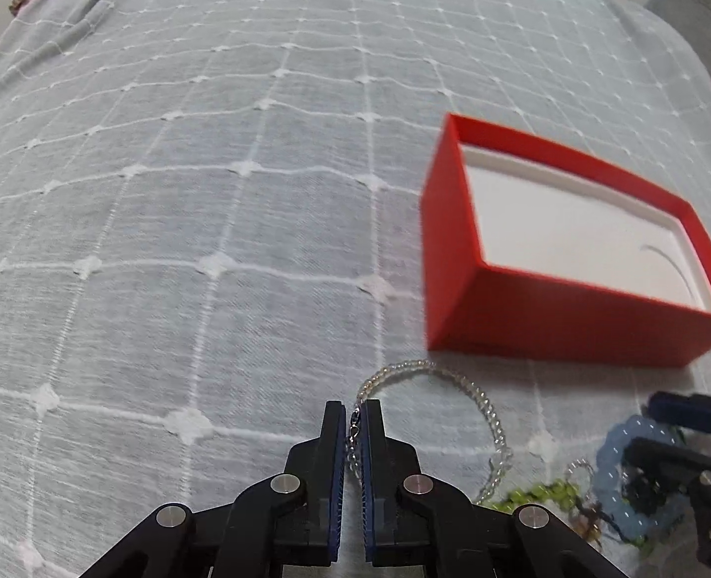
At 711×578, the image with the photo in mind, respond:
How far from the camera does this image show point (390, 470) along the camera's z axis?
8.2cm

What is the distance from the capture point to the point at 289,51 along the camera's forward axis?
0.950ft

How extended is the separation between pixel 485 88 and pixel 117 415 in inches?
14.70

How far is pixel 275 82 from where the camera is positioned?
251 millimetres

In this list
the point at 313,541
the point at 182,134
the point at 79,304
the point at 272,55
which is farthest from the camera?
the point at 272,55

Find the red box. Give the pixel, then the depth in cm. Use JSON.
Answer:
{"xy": [545, 315], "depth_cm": 11.8}

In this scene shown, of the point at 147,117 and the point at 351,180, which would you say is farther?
the point at 147,117

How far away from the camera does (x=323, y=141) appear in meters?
0.21

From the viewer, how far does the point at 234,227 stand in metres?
0.17

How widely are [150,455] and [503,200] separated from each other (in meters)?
0.17

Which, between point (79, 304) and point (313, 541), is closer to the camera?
point (313, 541)

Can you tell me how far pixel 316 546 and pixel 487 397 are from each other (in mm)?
99

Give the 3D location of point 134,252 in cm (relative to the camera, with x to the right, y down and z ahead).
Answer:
(-10.6, -1.9, 15.1)

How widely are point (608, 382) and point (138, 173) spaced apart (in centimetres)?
28.5

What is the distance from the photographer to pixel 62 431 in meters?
0.10

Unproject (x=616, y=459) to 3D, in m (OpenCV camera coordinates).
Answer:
(0.123, 0.078, 0.123)

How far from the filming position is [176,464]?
10.5cm

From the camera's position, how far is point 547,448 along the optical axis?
12.5 centimetres
